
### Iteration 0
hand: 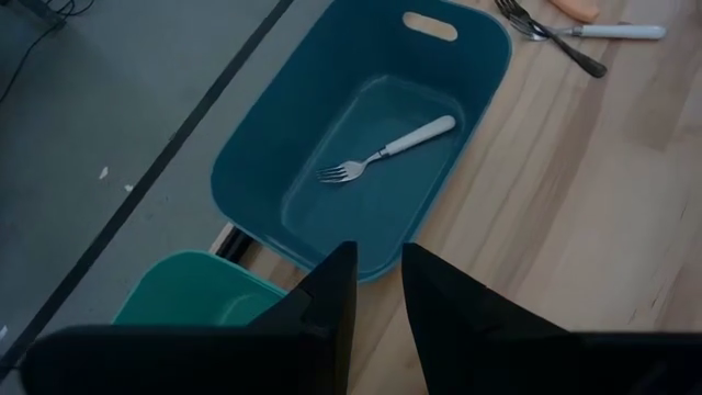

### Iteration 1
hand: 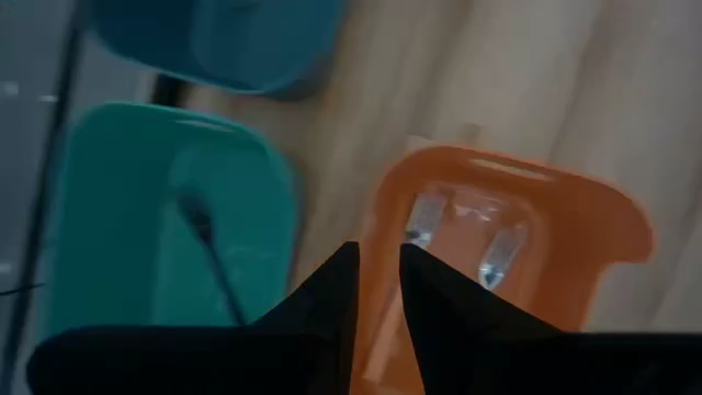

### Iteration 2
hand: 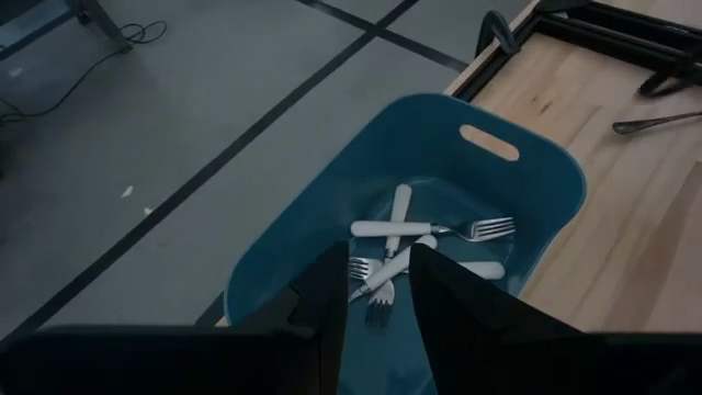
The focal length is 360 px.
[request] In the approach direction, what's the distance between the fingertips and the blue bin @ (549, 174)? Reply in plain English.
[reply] The blue bin @ (549, 174) lies ahead of the gripper tips, along the gripper axis, by 0.204m.
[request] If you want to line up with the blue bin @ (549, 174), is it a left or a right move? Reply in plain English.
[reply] To bring the tool in line with the blue bin @ (549, 174), nudge it right.
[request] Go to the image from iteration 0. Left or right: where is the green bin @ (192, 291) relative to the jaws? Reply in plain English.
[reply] To center on the green bin @ (192, 291), the arm must translate left.
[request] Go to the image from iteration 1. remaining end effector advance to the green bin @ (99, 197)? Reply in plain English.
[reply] Counting only the direction the gripper points, the green bin @ (99, 197) is ahead of the jaw tips by 0.192m.
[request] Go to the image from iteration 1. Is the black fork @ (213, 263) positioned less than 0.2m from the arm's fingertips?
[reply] no
